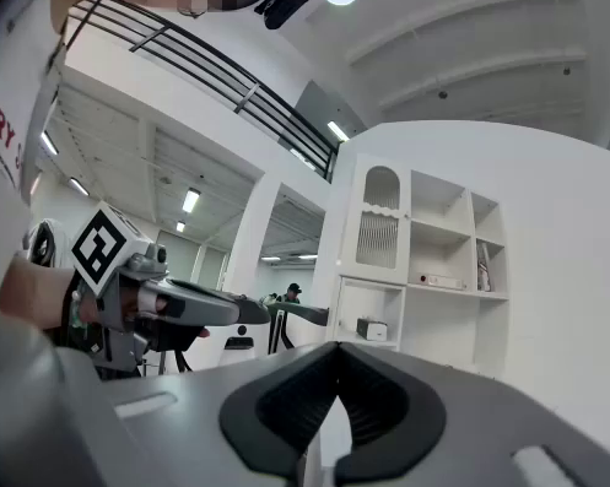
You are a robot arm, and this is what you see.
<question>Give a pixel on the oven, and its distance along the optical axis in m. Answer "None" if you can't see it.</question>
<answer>None</answer>
<question>Between the spot at pixel (361, 90) and the tissue box at (372, 330), what's the distance (m)? Tell me briefly. Answer "None" if you can't see it.</question>
<answer>4.94 m or so.</answer>
